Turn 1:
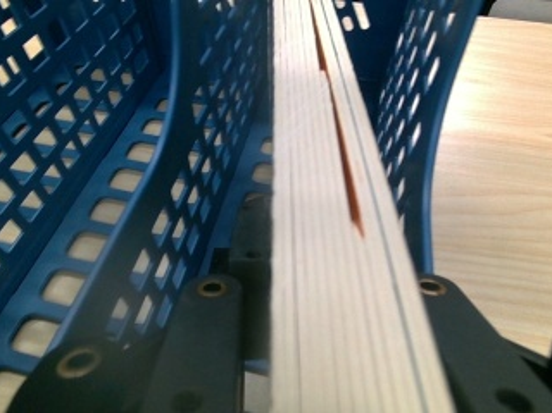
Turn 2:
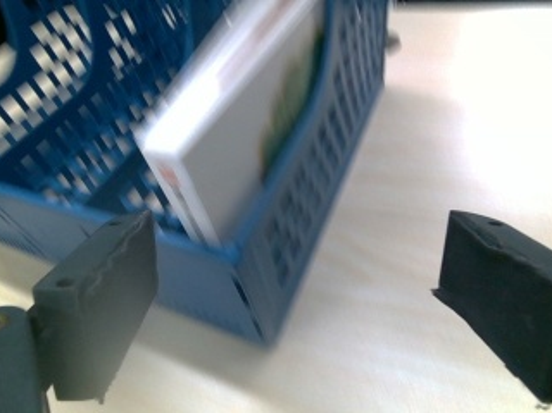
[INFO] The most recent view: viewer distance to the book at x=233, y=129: 14 centimetres
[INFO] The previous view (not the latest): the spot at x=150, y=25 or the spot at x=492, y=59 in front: The spot at x=150, y=25
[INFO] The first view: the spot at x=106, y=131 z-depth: 23 centimetres
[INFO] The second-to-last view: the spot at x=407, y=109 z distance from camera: 15 centimetres
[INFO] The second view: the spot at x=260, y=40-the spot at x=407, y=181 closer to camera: The spot at x=260, y=40
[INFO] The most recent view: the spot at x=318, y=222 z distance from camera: 23 centimetres
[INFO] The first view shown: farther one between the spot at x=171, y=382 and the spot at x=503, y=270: The spot at x=503, y=270
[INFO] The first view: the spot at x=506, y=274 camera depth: 20 centimetres
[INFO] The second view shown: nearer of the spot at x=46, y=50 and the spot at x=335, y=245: The spot at x=335, y=245
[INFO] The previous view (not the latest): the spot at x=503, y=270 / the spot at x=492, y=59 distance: 21 centimetres
